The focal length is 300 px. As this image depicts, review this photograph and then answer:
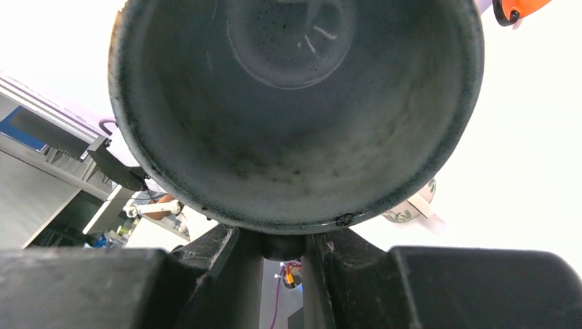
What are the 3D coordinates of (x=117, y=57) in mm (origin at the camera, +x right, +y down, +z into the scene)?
(-38, -23, 65)

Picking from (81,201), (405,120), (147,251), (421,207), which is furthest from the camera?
(81,201)

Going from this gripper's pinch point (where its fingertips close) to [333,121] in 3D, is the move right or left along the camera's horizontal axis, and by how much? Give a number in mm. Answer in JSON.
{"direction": "right", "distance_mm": 19}

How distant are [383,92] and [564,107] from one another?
0.38m

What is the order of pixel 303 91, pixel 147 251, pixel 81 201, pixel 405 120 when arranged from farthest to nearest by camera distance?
1. pixel 81 201
2. pixel 303 91
3. pixel 405 120
4. pixel 147 251

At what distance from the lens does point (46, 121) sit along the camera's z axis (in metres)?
0.79

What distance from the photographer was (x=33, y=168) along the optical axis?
2.62 meters

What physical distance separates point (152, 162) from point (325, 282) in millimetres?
55

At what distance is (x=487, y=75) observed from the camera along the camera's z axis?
1.547 ft

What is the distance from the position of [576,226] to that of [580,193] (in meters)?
0.04

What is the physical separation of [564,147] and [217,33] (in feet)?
1.29

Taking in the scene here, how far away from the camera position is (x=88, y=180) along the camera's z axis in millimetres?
2886

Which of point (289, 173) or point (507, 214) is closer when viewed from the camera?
point (289, 173)

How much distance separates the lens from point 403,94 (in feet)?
0.31

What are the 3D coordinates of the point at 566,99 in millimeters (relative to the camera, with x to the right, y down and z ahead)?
(330, -75, 348)

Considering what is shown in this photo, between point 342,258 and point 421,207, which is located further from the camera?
point 421,207

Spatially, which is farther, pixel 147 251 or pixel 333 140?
pixel 333 140

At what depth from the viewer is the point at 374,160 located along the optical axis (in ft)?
0.31

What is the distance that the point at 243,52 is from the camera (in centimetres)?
10.9

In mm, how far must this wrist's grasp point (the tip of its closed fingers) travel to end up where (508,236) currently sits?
297

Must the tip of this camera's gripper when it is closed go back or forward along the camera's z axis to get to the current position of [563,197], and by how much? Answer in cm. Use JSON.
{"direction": "forward", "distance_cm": 14.5}

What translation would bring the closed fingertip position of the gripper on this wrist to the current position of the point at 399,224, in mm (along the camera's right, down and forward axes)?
(169, 75, 297)

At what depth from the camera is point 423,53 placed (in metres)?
0.08

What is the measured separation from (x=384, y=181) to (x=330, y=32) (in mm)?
58

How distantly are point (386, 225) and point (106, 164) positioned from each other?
46.8 cm

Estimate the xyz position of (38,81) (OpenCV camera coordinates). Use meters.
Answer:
(-0.581, -0.190, 0.679)

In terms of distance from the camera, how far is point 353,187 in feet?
0.30
